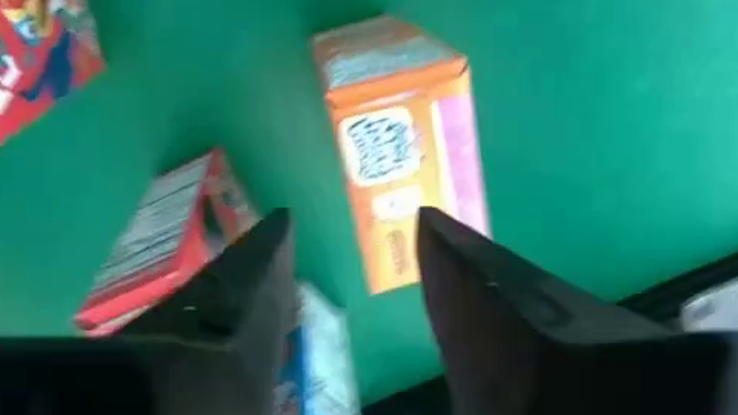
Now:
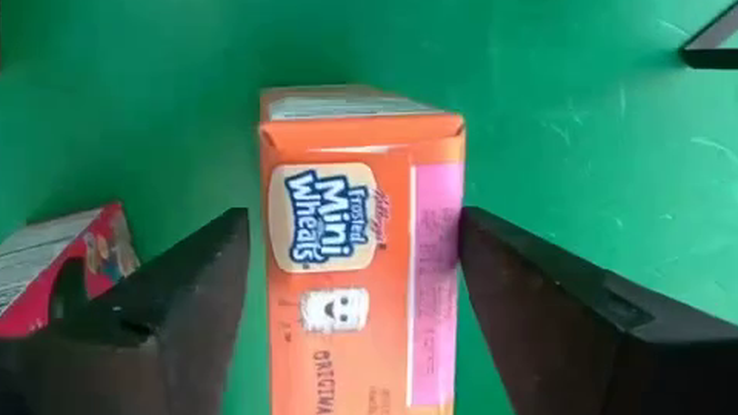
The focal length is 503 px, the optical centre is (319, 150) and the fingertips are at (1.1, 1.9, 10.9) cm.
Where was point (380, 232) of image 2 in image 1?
[419, 149]
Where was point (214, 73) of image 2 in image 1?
[271, 24]
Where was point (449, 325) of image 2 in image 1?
[477, 199]
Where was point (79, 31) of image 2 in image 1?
[157, 17]
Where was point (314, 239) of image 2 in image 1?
[374, 162]
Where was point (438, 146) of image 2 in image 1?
[449, 86]
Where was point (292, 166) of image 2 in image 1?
[351, 118]
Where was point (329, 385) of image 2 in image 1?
[400, 252]
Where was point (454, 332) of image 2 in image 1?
[481, 203]
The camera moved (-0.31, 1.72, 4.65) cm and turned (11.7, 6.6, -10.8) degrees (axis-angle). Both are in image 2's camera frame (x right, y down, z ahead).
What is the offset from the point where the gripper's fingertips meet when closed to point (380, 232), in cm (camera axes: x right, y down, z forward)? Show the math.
Match in image 1: (419, 149)
Lens distortion: small
Without the rotation = (419, 149) rotated by (-11.7, -6.6, 10.8) degrees = (350, 265)
Disparity in y = 265 − 232 = 33 px
Pixels from centre = 265 − 150 = 115 px
Depth = (focal length × move down − pixels from centre × move ahead) ÷ disparity = (503 × 1.72 − 115 × 4.65) ÷ 33 = (865.16 − 534.75) ÷ 33 = 330.41 ÷ 33 = 10.0 cm
Right of the camera = (x − centre x) × depth ÷ focal length = (380 − 319) × 10.0 ÷ 503 = 1.2 cm
Down from the camera = (y − centre y) × depth ÷ focal length = (232 − 150) × 10.0 ÷ 503 = 1.6 cm
From the fingertips = (right, down, depth) − fingertips = (1.2, 1.6, 10.0) − (1.1, 1.9, 10.9) = (0.1, -0.3, -0.9) cm
If I closed now, would that point be between the fingertips? yes
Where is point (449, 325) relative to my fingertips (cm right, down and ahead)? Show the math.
Match in image 1: (477, 199)
Lens distortion: small
Without the rotation = (477, 199) rotated by (-11.7, -6.6, 10.8) degrees = (399, 327)
Disparity in x = 399 − 449 = -50 px
Pixels from centre = 399 − 319 = 80 px
Depth = (focal length × move right − pixels from centre × move ahead) ÷ disparity = (503 × (-0.31) − 80 × 4.65) ÷ (-50) = (-155.93 − 372) ÷ (-50) = -527.93 ÷ (-50) = 10.6 cm
Right of the camera = (x − centre x) × depth ÷ focal length = (449 − 319) × 10.6 ÷ 503 = 2.7 cm
Down from the camera = (y − centre y) × depth ÷ focal length = (325 − 150) × 10.6 ÷ 503 = 3.7 cm
From the fingertips = (right, down, depth) − fingertips = (2.7, 3.7, 10.6) − (1.1, 1.9, 10.9) = (1.6, 1.8, -0.3) cm
If I closed now, would that point be between the fingertips? maybe
